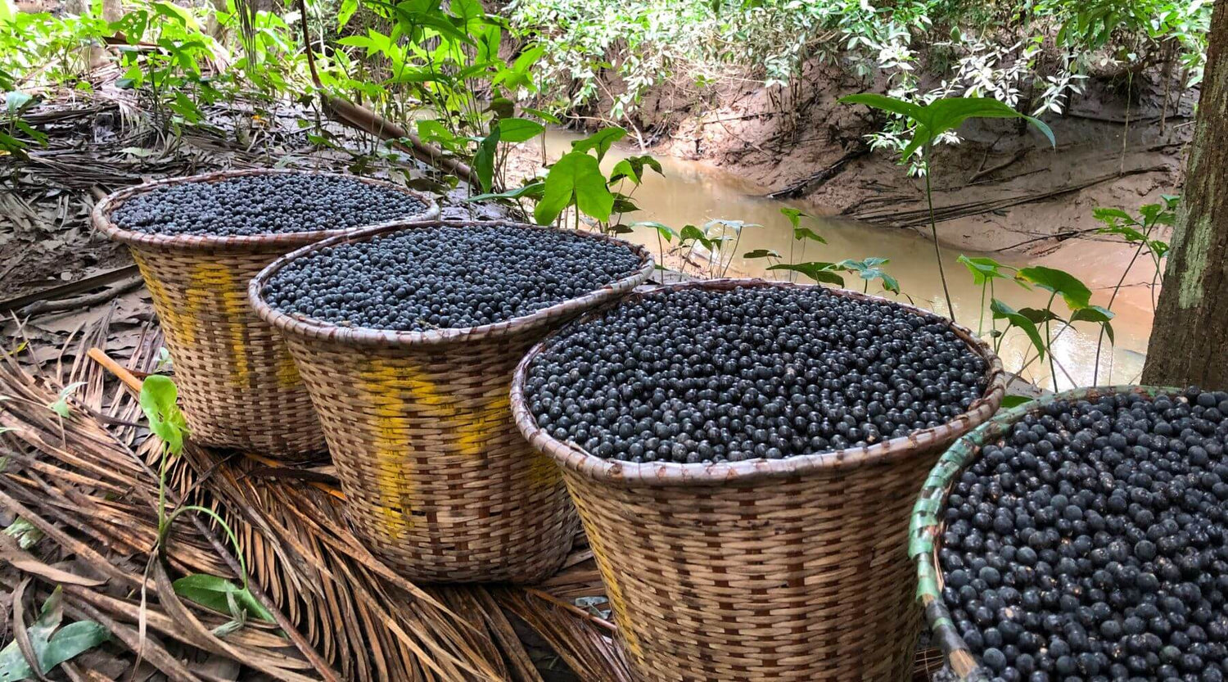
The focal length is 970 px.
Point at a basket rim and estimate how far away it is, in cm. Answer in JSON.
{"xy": [754, 466], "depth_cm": 64.8}
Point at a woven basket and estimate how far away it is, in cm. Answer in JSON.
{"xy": [440, 435], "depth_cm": 89.9}
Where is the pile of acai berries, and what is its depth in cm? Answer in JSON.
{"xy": [751, 375], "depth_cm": 78.1}
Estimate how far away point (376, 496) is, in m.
0.960
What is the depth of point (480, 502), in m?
0.944
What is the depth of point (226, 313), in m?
1.109
